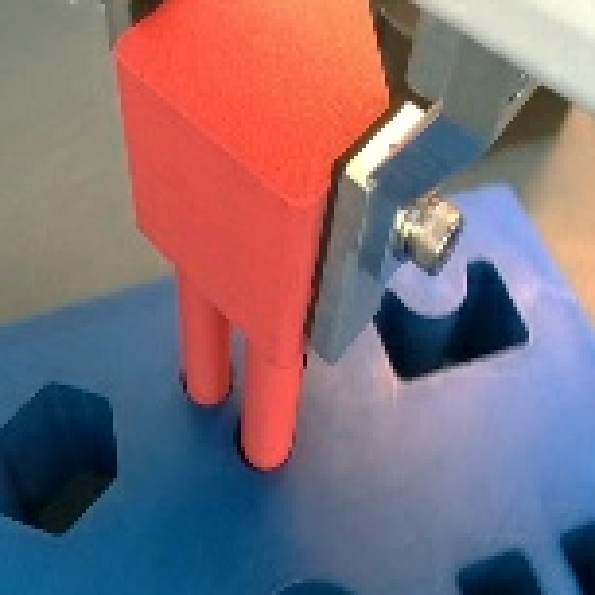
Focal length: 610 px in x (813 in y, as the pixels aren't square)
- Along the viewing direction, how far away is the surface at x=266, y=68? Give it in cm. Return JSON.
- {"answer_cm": 13.2}
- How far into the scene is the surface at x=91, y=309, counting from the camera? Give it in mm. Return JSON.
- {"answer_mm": 218}
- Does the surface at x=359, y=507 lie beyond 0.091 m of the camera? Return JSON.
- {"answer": true}
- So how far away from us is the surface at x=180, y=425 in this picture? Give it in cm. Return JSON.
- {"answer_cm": 19.7}
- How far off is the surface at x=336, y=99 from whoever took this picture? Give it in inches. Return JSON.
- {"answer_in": 5.1}
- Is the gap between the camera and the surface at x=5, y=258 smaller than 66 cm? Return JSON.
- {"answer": true}
